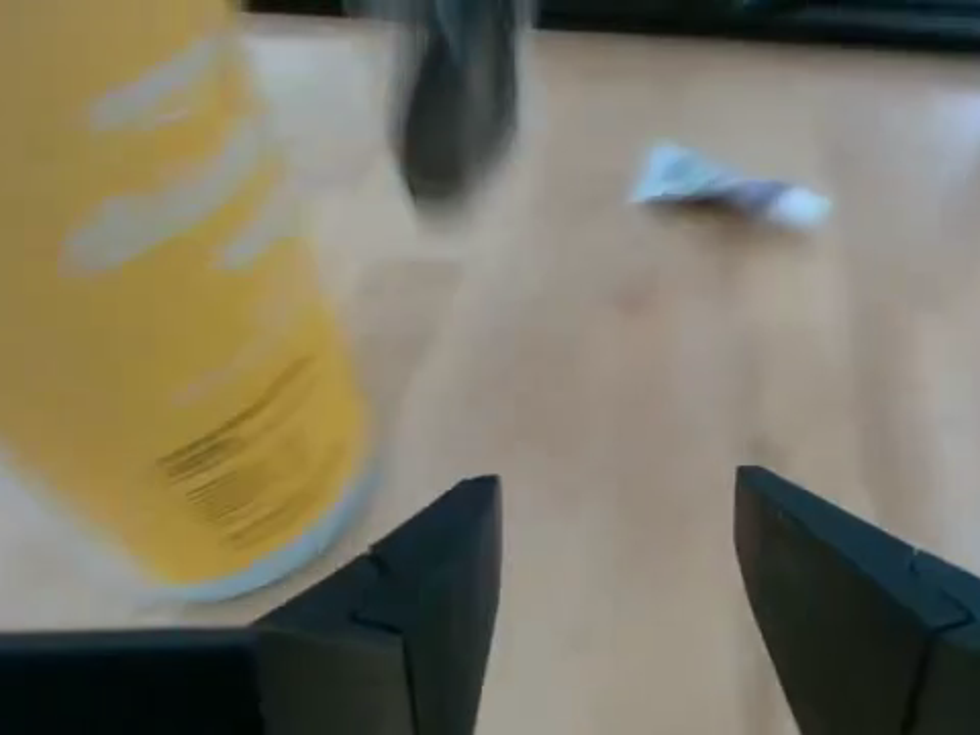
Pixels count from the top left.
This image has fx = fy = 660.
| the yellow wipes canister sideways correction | left by 102 millimetres |
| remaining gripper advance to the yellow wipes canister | 35 millimetres |
